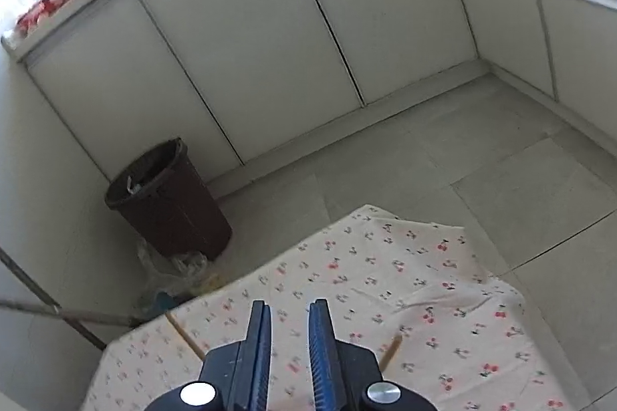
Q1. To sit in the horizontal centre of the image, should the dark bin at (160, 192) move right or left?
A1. Right.

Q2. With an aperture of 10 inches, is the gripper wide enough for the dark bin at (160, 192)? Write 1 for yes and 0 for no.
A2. 1

